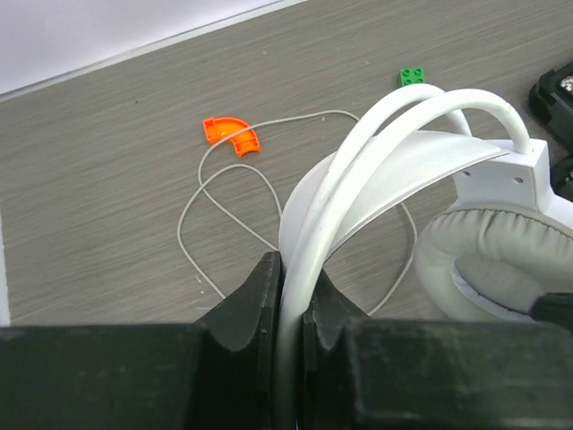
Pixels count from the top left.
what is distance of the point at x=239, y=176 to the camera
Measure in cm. 52.2 centimeters
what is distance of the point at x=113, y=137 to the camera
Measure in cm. 56.0 centimeters
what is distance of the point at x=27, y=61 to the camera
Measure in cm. 58.5 centimeters
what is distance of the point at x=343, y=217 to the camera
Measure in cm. 10.1 centimeters
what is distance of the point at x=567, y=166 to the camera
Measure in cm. 45.4 centimeters
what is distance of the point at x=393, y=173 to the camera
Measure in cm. 12.3 centimeters
